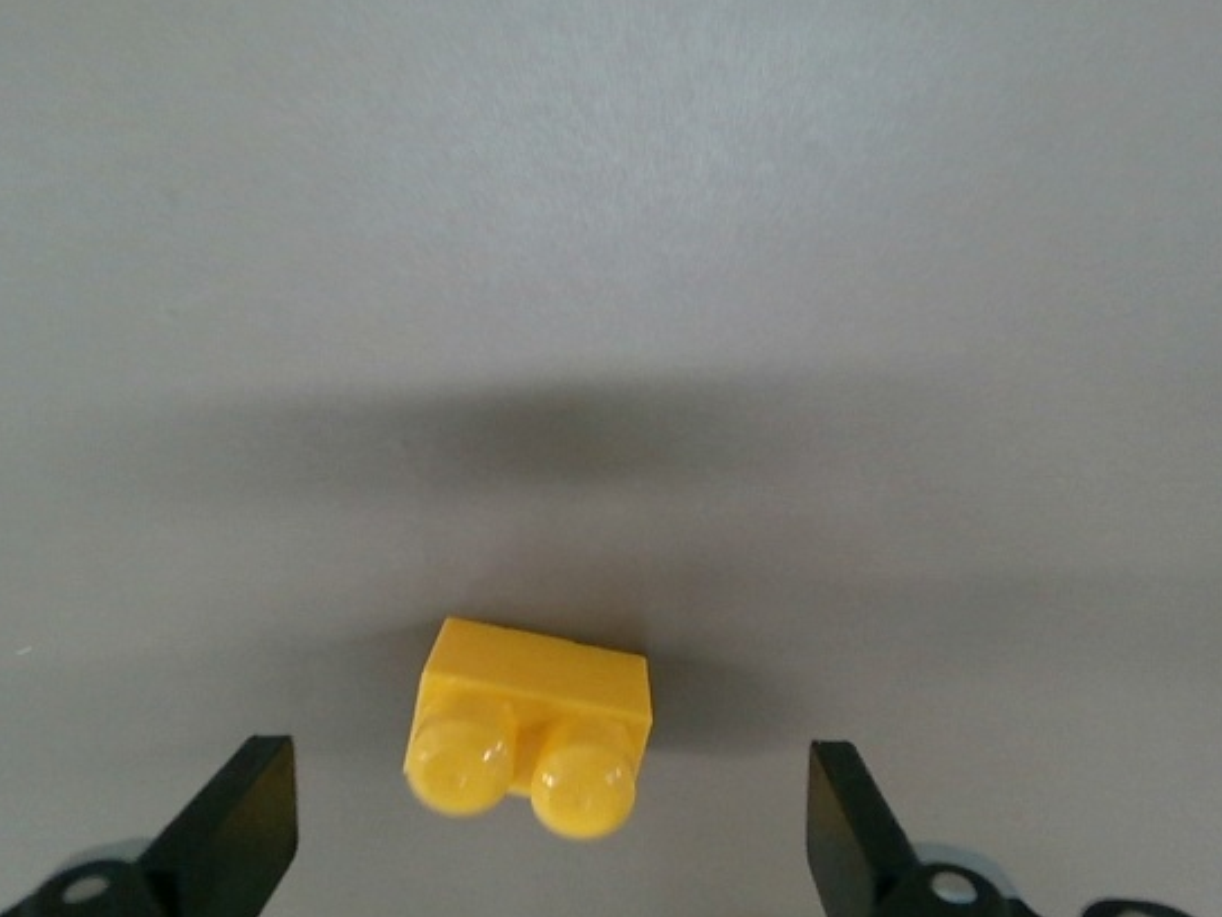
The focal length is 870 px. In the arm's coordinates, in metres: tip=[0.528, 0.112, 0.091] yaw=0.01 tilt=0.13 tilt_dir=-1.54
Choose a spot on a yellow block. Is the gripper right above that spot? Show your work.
Yellow block: pixel (530, 714)
Where the gripper would land: (574, 571)
Error right in the image ≈ -0.011 m
Error up in the image ≈ -0.024 m
Image right, in the arm's axes = (cos(yaw), sin(yaw)) = (cos(0.01), sin(0.01)) = (1.000, 0.010)
Image up, in the arm's axes = (-sin(yaw), cos(yaw)) = (-0.010, 1.000)
Move = error right × image right + error up × image up = -0.011 × (1.000, 0.010) + (-0.024) × (-0.010, 1.000) = (-0.011, -0.024) m
Goal = tip + move = (0.528, 0.112) + (-0.011, -0.024) = (0.517, 0.088) m
Distance to move = √((-0.011)² + (-0.024)²) = 0.026 m
Lined up (within 0.02 m)? 0.026 ≥ 0.02, so no
